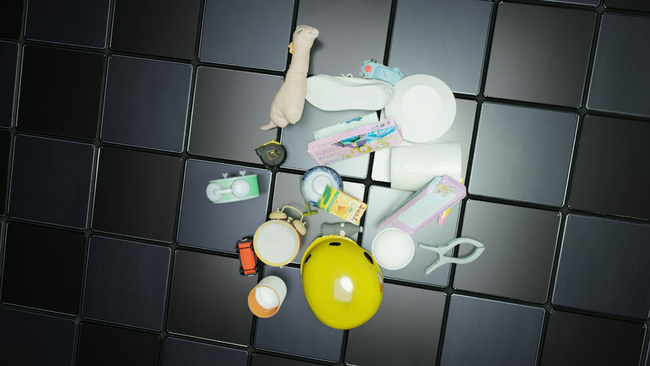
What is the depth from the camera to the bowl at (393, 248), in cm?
120.3
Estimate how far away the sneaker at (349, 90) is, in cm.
117.5
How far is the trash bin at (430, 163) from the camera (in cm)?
114.6
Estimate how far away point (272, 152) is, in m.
1.199
